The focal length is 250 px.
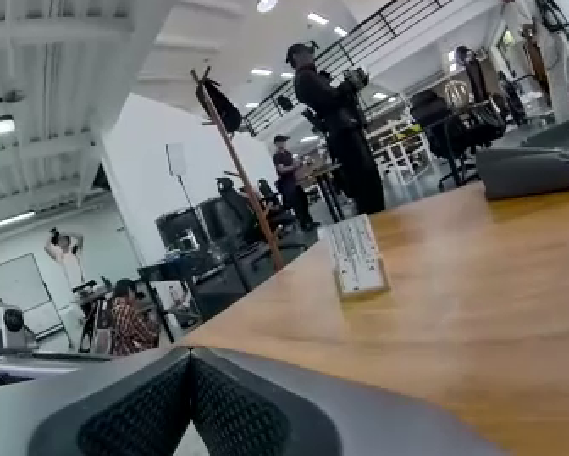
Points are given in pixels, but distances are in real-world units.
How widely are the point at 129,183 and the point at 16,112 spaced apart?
62.44 inches

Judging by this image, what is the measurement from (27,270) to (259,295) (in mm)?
4503

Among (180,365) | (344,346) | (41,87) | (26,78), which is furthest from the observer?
(41,87)

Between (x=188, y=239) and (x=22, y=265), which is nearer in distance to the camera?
(x=188, y=239)

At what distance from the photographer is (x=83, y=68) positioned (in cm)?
166.1

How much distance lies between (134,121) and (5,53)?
6.666ft

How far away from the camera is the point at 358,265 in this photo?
1.730 ft

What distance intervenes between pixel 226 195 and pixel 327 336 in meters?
2.553

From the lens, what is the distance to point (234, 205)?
283.7 cm

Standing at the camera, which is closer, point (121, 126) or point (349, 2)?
point (121, 126)

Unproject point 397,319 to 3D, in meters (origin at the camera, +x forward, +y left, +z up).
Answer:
(0.404, -0.180, -0.139)

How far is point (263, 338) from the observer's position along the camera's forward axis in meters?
0.491

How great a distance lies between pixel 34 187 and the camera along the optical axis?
294.8cm

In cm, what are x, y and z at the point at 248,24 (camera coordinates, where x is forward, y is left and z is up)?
(501.2, 51.8, 470.3)

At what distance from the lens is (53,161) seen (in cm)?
269.9

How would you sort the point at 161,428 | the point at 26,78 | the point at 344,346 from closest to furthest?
the point at 161,428 → the point at 344,346 → the point at 26,78

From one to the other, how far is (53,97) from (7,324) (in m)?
2.996

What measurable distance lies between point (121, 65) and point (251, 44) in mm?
4782

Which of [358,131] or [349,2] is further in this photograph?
[349,2]

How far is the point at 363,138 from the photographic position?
6.338 feet

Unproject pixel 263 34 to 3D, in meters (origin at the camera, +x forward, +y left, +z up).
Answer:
(5.362, 0.208, 4.623)

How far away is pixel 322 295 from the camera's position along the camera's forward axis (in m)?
0.591

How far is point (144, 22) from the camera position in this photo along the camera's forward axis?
1.470m
